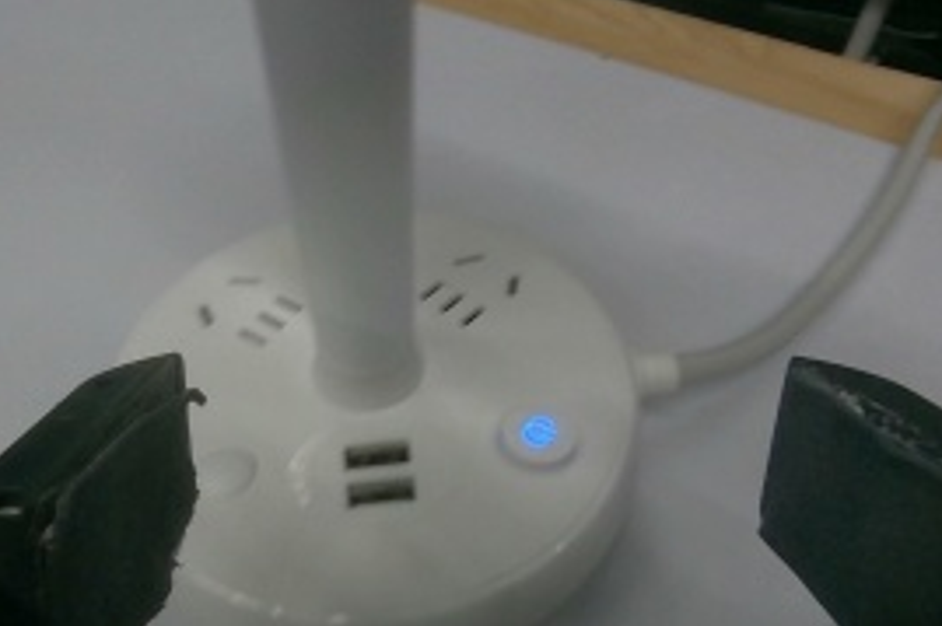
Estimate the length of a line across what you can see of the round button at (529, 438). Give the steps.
True size ≈ 1.4 cm
Endpoints: (502, 438), (576, 438)
Size in the image = 576 − 502 = 74 px
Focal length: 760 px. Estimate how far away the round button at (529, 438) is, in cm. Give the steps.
Distance = focal length × true size / size in the image = 760 × 1.4 / 74 = 14.4 cm
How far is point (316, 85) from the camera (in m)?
0.11
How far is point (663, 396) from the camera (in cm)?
19.5
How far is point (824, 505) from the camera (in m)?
0.08
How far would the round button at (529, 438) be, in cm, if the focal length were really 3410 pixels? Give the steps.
Distance = focal length × true size / size in the image = 3410 × 1.4 / 74 = 64.5 cm
